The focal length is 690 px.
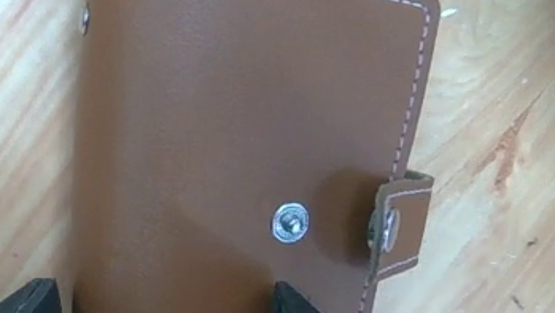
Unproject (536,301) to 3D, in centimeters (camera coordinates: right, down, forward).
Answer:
(7.8, 4.4, 21.7)

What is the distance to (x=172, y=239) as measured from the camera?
134 millimetres

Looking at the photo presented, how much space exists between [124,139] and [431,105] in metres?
0.09

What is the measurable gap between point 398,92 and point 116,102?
0.06 meters

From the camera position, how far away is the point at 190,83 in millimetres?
131

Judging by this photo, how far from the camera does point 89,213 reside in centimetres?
13.3

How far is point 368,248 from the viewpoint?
0.503 ft

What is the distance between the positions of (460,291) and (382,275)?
0.186ft

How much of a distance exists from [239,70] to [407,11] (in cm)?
3.8

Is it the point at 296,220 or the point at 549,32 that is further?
the point at 549,32

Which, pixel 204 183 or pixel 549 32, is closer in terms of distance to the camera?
pixel 204 183

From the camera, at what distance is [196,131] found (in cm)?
13.3

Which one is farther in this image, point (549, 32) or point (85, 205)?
point (549, 32)

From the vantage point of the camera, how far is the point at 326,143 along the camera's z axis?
145 millimetres

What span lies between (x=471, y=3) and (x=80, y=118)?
0.11 metres

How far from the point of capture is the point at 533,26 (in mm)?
200

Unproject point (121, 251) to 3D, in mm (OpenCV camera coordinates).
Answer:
(-31, 19, 132)

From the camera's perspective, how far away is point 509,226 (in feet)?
0.68

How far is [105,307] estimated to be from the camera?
0.13 m

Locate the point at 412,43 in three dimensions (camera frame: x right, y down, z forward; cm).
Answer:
(2.7, -2.3, 14.9)

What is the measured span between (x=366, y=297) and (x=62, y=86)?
0.08 metres
